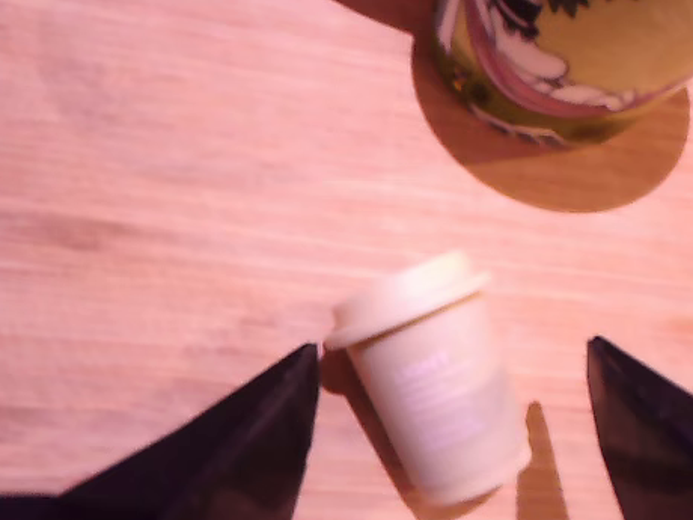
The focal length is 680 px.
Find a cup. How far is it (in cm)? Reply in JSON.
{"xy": [416, 336], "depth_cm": 12.5}
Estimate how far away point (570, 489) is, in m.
0.154
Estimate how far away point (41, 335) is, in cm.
14.2
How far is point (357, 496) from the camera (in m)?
0.143
